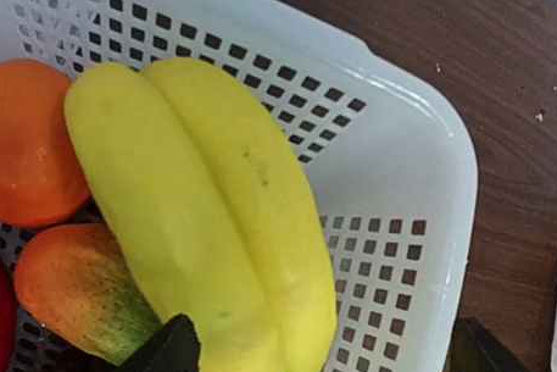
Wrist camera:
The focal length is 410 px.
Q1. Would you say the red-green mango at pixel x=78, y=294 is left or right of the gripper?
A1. left

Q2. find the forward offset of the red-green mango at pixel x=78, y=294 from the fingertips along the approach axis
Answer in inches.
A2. 1.2 inches

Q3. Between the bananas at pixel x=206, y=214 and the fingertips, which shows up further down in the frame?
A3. the fingertips

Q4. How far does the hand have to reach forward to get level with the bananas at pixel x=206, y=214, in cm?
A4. 3.4 centimeters

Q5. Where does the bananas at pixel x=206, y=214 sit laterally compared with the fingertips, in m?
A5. left: 0.036 meters

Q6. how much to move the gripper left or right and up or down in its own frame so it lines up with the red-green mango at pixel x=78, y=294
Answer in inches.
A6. left: 3.8 inches; down: 1.1 inches

